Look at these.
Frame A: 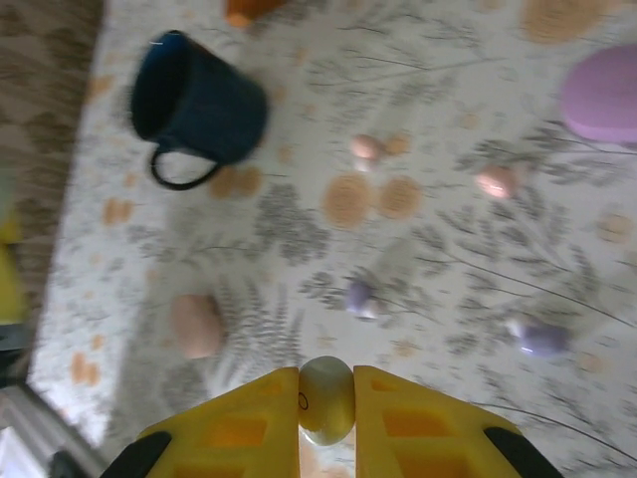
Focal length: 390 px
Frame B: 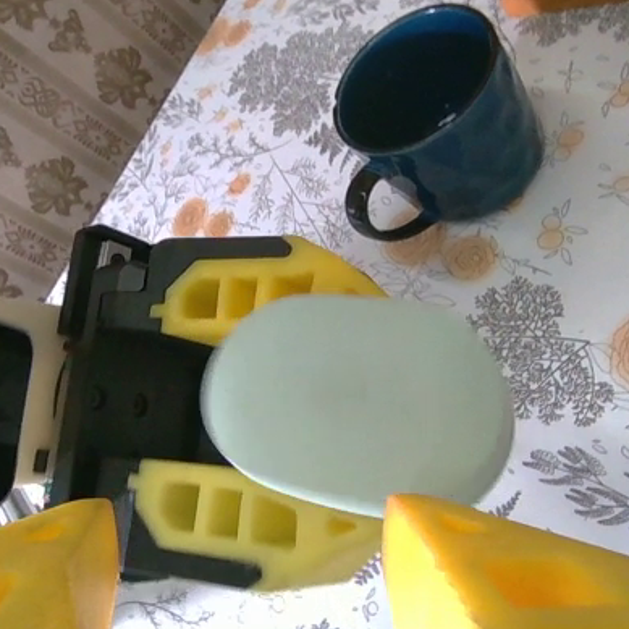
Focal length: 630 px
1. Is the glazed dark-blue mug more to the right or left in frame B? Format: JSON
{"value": "right"}
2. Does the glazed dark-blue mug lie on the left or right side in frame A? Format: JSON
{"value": "left"}
